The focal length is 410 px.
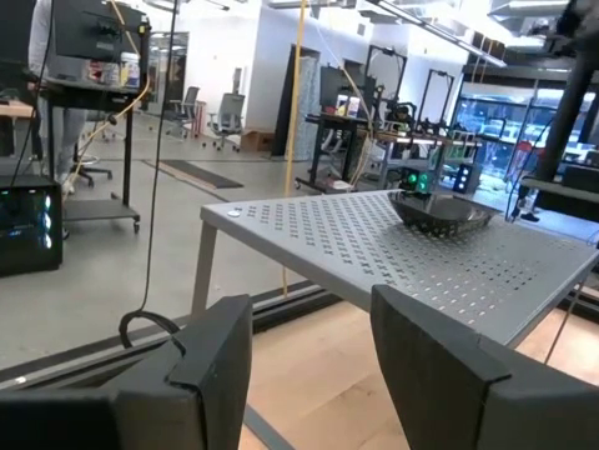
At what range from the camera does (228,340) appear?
75mm

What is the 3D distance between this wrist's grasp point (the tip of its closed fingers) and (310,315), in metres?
0.392

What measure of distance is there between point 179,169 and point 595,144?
178.06 inches

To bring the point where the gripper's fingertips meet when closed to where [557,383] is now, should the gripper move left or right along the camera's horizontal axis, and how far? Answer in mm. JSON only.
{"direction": "right", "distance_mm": 34}

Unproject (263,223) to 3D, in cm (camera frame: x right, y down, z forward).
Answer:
(-2.8, -0.1, 30.6)

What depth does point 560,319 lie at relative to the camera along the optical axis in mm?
623

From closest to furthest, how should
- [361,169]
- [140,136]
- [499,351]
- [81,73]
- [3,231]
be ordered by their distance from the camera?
[499,351]
[3,231]
[81,73]
[361,169]
[140,136]

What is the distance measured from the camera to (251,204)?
356mm

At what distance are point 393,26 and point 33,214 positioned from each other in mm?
4902

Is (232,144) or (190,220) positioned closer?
(190,220)

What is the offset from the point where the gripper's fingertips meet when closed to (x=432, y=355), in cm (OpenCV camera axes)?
(2.2, 0.3, -3.5)

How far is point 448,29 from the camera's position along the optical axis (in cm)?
518.9

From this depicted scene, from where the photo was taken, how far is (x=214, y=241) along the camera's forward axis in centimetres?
30.9

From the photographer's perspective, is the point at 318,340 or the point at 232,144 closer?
the point at 318,340

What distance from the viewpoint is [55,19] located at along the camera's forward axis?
7.174ft

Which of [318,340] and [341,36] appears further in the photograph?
[341,36]

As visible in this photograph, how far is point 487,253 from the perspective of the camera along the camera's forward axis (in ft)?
1.116

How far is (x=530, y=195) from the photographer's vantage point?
1.162 meters

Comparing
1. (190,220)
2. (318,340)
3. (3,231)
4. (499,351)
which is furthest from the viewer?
(190,220)

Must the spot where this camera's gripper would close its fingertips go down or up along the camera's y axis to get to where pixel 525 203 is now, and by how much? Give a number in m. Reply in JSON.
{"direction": "up", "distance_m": 0.080}

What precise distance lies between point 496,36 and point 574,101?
15.745 feet

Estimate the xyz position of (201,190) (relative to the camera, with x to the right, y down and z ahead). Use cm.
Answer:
(-103.4, -35.9, 418.7)

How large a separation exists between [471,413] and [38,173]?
2.618 meters

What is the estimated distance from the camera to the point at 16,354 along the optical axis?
147.6cm

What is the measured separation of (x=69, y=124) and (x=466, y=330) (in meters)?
3.142

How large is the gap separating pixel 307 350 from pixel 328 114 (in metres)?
4.400

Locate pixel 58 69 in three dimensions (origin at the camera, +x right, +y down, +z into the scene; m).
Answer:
(-1.434, -0.923, 2.290)
